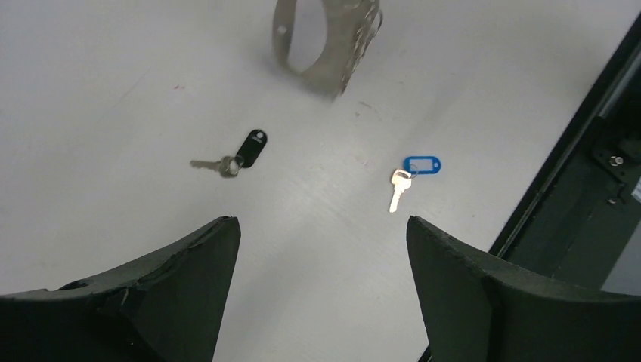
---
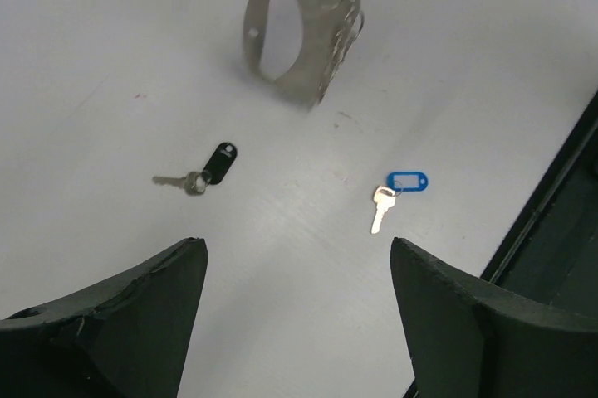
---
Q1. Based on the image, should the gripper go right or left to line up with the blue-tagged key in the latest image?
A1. right

